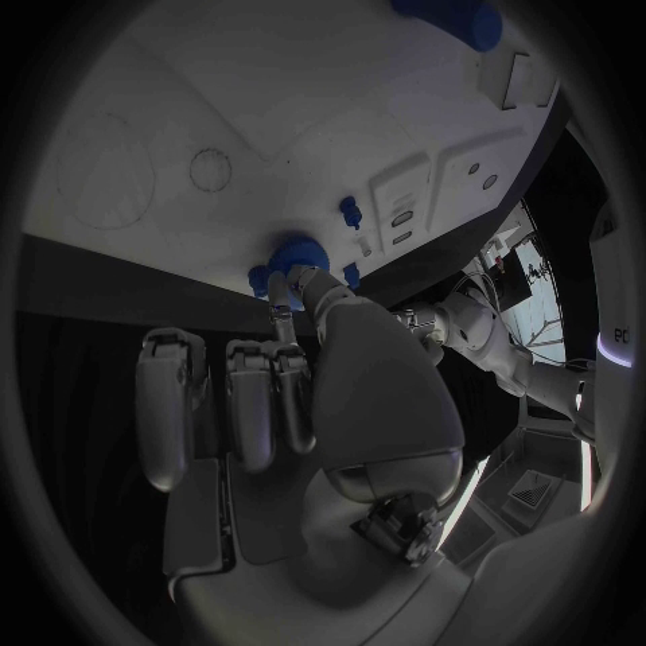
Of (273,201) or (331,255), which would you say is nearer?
(273,201)

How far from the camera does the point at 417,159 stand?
10.3 centimetres

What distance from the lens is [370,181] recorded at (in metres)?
0.118

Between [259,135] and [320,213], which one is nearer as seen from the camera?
[259,135]

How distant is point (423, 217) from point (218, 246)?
0.704 feet

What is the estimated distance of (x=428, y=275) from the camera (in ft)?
1.400

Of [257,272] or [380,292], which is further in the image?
[380,292]

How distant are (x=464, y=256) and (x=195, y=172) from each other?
56.7cm

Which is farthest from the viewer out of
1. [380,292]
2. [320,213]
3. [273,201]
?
[380,292]

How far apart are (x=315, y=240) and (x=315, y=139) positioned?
0.085 m

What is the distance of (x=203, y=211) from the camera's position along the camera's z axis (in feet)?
0.302

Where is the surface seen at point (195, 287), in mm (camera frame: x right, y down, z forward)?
(-119, -28, 152)

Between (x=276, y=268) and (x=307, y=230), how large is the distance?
1.51 inches

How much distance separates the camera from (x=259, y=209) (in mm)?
110

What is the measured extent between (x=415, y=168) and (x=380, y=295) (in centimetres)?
34.1

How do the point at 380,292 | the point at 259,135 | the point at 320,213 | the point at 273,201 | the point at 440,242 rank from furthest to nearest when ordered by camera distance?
1. the point at 380,292
2. the point at 440,242
3. the point at 320,213
4. the point at 273,201
5. the point at 259,135

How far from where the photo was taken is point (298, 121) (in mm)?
61

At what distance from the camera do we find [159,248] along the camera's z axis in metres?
0.094

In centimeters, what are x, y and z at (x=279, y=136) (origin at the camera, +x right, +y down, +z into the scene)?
(-1.8, -6.8, 6.5)

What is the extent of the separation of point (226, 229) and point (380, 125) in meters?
0.114

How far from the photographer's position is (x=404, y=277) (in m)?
0.376

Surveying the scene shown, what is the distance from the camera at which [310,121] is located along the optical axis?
0.063 m

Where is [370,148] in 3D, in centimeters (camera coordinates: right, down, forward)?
(3.4, -9.0, 9.3)
